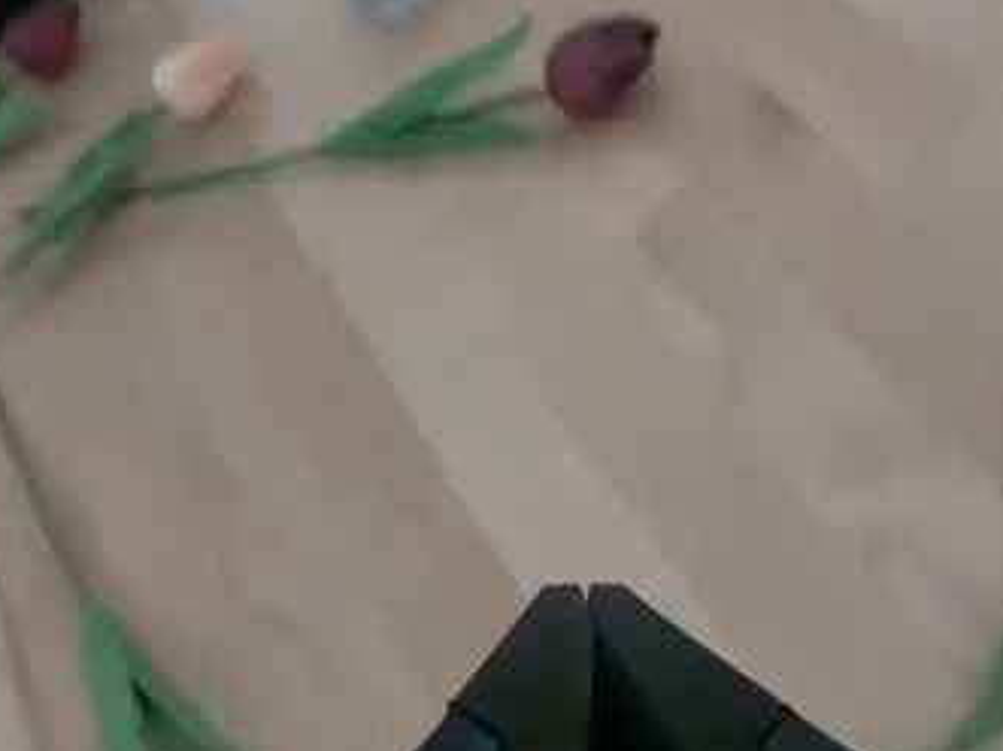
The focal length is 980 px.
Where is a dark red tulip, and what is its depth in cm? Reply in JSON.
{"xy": [601, 49], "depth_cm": 37.8}
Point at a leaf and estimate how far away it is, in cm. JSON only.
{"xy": [434, 89], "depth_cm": 40.9}
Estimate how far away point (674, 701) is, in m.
0.07
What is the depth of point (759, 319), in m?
0.35
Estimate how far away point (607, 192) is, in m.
0.39
